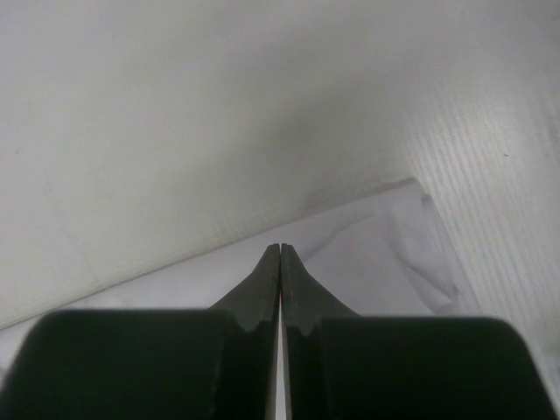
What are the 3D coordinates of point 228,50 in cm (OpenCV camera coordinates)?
(-2.9, -9.0, 18.7)

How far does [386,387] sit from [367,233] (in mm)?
165

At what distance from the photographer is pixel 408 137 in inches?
6.78

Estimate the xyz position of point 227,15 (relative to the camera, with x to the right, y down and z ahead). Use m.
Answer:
(-0.029, -0.108, 0.183)

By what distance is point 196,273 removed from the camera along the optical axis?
22.8 centimetres

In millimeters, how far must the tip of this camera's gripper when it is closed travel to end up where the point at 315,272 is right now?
61

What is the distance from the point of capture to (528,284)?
0.17 meters

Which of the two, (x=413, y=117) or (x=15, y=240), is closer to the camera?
(x=413, y=117)

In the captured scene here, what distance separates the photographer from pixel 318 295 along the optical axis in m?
0.09

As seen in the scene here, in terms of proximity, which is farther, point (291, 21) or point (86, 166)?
point (86, 166)

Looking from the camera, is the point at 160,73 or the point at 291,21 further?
the point at 160,73

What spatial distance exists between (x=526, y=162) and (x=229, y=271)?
0.17 meters

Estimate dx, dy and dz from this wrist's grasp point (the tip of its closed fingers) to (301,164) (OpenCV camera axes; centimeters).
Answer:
(1.3, -4.5, 4.1)

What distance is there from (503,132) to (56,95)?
0.27 m

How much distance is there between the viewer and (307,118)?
184mm

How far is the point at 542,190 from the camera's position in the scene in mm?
162

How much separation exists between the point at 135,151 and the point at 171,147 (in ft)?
0.09

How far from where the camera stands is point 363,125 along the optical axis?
177 mm

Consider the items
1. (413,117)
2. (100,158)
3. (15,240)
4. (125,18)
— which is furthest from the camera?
(15,240)

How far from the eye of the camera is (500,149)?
162 millimetres

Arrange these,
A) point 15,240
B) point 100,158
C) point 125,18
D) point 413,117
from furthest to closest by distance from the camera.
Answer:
point 15,240 > point 100,158 > point 125,18 > point 413,117

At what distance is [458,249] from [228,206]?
131mm

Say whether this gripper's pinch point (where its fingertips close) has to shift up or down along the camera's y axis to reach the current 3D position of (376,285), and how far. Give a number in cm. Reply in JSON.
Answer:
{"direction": "down", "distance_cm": 2.3}

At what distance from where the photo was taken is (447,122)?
0.544 ft

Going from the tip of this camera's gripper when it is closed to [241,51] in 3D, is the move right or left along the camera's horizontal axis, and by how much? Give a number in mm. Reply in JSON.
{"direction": "left", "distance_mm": 20}

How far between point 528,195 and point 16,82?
320mm

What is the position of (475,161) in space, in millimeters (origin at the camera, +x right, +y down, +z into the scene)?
(96, -26, 167)
